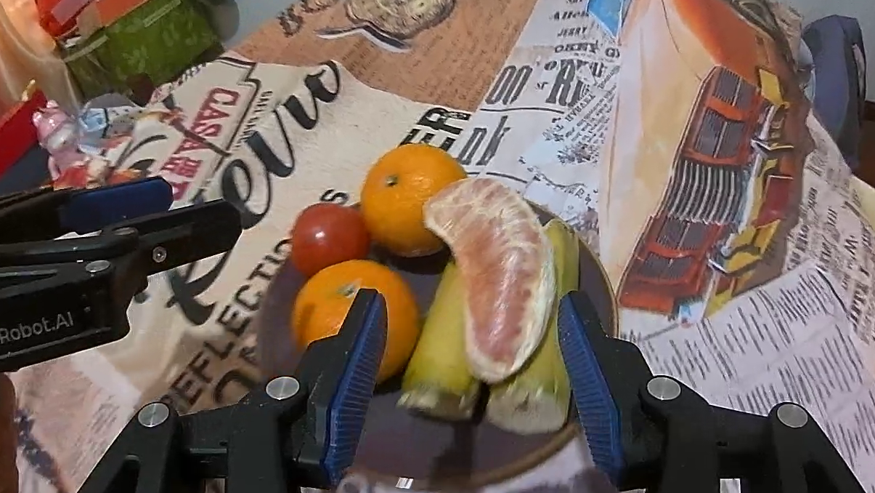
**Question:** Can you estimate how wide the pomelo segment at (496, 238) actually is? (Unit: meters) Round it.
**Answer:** 0.04 meters

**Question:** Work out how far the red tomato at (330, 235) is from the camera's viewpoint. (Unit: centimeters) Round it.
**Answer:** 24 centimeters

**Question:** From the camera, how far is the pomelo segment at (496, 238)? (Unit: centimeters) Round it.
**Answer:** 20 centimeters

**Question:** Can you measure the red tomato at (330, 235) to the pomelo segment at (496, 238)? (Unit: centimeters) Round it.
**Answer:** 9 centimeters

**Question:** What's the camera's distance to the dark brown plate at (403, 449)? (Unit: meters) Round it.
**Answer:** 0.18 meters

